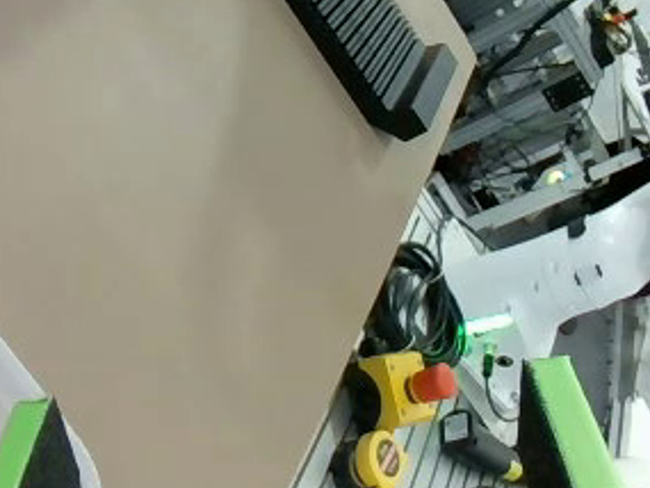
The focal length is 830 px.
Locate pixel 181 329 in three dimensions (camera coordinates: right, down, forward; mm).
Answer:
(-90, 55, 515)

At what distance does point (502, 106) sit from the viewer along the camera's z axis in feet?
8.612

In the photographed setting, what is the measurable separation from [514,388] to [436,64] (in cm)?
45.5

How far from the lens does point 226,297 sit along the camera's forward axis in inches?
22.15

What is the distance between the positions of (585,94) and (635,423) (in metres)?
1.317

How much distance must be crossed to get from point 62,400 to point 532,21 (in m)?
2.083

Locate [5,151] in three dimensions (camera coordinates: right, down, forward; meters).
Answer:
(-0.182, -0.051, 0.445)

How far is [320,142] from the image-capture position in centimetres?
73.7

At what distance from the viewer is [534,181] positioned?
3.017 m

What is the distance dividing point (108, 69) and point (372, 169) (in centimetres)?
32.4

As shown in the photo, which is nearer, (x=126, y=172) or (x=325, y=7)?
(x=126, y=172)

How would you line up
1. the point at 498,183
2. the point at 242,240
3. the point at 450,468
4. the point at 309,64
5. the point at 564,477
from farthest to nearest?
1. the point at 498,183
2. the point at 450,468
3. the point at 309,64
4. the point at 242,240
5. the point at 564,477

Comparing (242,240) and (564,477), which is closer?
(564,477)

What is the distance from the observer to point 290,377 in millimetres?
591

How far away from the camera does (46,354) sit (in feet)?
1.385

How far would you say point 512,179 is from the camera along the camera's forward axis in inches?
119.76

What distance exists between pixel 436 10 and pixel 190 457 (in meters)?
0.756

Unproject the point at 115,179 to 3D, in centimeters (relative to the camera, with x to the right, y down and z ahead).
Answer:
(-13.3, -4.1, 51.2)

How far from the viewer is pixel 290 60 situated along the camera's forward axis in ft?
2.431

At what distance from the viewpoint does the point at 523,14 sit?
7.364 feet

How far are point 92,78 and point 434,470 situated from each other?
0.649 meters

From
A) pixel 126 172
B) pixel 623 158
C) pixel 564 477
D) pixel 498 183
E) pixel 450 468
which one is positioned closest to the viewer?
pixel 564 477
